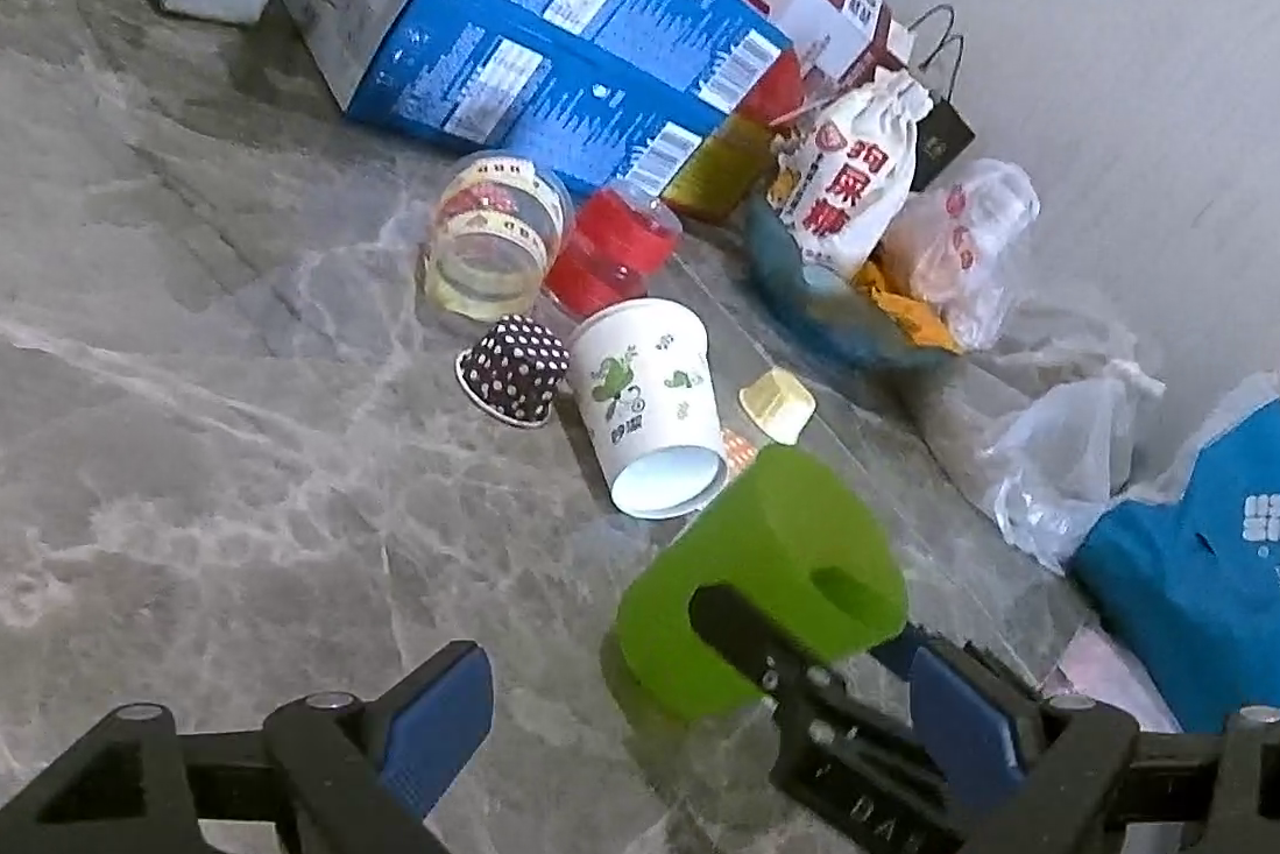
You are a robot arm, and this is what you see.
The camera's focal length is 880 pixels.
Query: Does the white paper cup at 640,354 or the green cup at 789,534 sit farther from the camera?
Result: white paper cup
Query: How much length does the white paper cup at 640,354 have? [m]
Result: 0.10
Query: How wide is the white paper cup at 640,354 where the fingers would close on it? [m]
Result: 0.06
